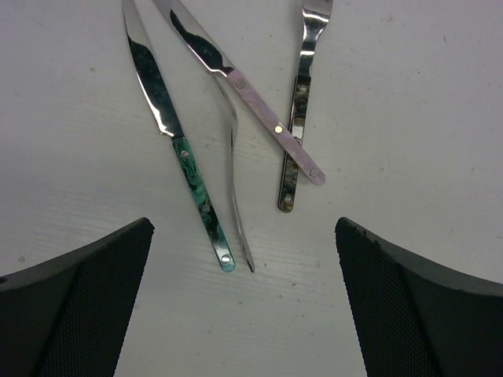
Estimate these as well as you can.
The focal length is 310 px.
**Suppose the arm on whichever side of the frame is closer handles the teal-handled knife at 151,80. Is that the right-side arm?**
no

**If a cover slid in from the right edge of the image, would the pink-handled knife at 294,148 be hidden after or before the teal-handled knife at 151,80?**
before

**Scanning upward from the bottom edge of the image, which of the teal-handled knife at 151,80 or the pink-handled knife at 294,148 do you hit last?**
the teal-handled knife

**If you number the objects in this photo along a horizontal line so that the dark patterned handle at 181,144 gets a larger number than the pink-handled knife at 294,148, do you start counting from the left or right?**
right

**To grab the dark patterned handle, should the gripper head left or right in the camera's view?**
left

